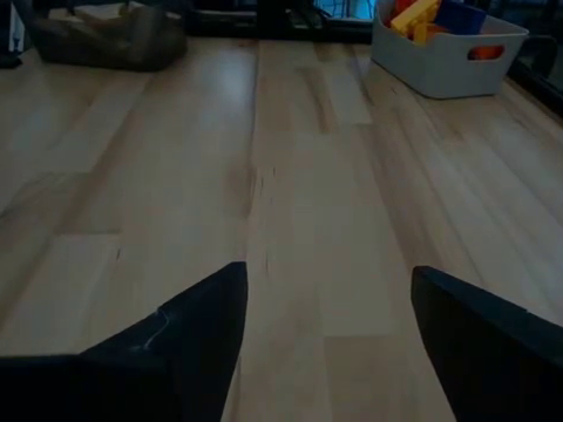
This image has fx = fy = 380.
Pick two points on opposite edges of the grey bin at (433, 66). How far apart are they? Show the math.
Real size ~ 19.4 cm
Edges: (373, 43), (510, 64)
Apparent size = sqrt((510 - 373)**2 + (64 - 43)**2) = 139 px
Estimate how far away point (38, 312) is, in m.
0.22
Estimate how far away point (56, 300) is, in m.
0.23
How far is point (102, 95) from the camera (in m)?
0.45
